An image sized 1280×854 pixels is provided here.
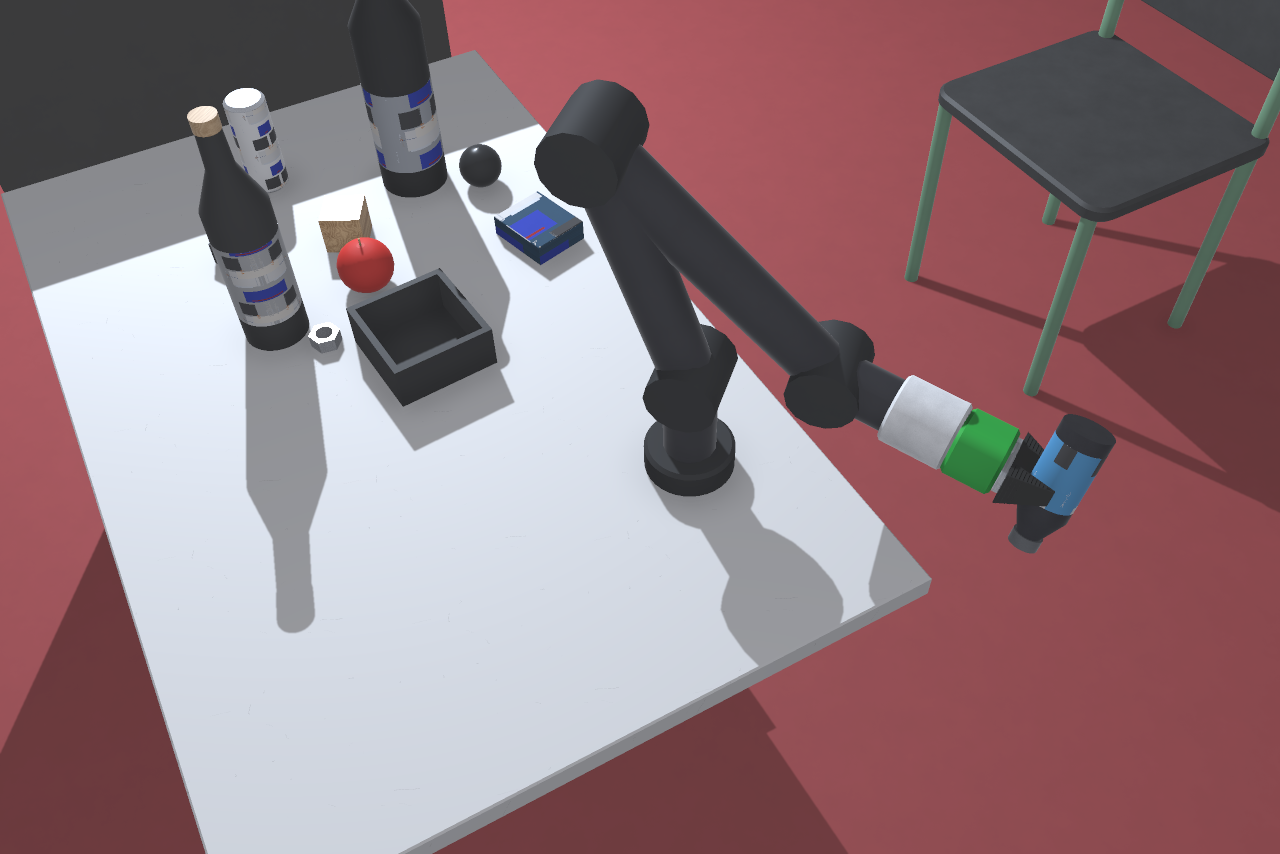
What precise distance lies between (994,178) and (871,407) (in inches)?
70.79

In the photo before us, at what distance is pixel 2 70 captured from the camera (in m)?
1.64

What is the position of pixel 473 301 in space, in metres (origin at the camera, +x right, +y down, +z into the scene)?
(-0.204, -0.154, 1.436)

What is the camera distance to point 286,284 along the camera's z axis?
133.8cm

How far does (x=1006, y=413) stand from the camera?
225.0 cm

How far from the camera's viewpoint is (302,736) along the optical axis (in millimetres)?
1061

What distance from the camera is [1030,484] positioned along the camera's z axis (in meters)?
1.07

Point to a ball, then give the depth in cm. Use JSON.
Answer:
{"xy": [480, 165], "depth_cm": 154.2}

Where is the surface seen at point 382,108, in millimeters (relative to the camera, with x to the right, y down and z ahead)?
(-323, -400, 1471)

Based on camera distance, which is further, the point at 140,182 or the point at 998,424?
the point at 140,182

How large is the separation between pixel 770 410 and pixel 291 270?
22.50 inches

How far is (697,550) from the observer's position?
1187 millimetres

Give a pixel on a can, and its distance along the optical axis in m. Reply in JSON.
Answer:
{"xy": [256, 138], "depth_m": 1.517}

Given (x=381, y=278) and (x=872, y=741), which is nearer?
(x=381, y=278)

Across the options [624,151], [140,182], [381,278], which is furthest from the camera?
[140,182]

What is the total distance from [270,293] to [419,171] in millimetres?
315

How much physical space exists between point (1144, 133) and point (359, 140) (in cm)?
135.2

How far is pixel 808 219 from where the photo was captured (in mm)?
2643

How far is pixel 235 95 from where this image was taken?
1503 mm
